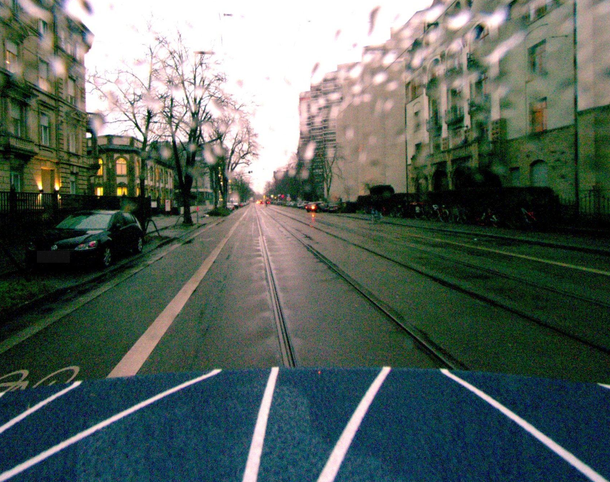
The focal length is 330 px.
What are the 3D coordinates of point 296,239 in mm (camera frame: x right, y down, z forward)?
(-500, -111, 14266)

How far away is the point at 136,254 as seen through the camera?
10.4 metres

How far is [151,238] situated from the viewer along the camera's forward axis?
13.9 meters

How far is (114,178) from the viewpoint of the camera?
119 ft

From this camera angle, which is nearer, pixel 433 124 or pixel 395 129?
pixel 433 124

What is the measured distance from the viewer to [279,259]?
9.29 m

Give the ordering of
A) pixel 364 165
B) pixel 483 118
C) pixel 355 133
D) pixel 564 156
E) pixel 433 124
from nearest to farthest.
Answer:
pixel 564 156 → pixel 483 118 → pixel 433 124 → pixel 364 165 → pixel 355 133

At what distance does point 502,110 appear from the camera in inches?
901

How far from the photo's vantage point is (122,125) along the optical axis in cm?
1284

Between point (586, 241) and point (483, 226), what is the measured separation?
198 inches

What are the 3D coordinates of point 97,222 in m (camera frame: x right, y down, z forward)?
(-5.85, -0.52, 8.70)

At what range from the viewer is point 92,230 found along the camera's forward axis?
9409mm

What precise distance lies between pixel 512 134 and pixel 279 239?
18.9 m

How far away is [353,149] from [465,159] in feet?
138

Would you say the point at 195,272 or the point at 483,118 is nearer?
the point at 195,272

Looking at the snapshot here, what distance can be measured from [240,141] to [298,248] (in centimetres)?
4467

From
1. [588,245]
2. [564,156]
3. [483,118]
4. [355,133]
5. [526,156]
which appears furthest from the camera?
[355,133]

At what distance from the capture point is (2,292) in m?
5.48

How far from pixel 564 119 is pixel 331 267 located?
62.4 ft

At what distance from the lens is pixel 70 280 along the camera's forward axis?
722cm

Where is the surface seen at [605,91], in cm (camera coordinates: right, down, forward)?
(1469, -750, 1701)

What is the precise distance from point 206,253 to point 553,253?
34.6ft

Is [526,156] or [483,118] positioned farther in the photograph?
[483,118]
